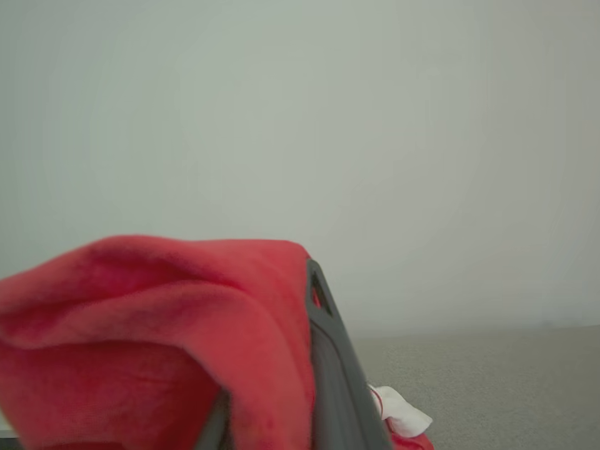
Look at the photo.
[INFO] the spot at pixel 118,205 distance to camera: 51 cm.
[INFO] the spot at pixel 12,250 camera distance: 49 cm.
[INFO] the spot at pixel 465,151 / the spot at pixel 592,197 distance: 36 cm.
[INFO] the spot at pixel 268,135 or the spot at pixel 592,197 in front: The spot at pixel 268,135.
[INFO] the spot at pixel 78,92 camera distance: 47 cm.
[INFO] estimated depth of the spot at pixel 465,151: 60 cm.
